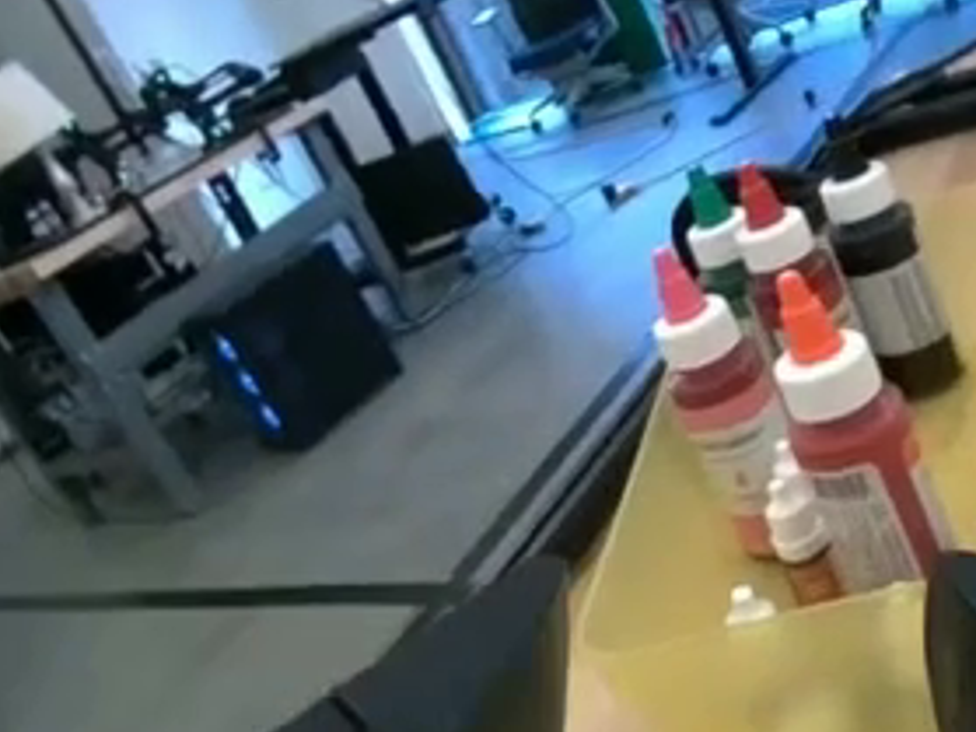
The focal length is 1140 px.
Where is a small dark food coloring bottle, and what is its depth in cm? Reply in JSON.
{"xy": [872, 222], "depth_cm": 43.7}
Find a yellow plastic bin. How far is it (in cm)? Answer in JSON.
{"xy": [788, 702], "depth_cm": 29.0}
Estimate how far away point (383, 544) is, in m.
2.755
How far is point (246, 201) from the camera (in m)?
4.309
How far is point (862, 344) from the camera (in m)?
0.315
